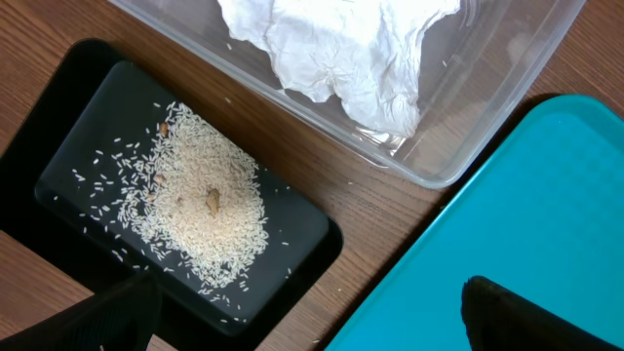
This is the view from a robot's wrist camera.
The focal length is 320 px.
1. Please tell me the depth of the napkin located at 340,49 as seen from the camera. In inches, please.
It's roughly 10.5in from the lens.
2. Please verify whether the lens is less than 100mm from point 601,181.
No.
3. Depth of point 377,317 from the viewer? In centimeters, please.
Close to 32.5cm.
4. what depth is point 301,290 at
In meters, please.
0.313m from the camera.
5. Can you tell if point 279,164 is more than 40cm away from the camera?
No.
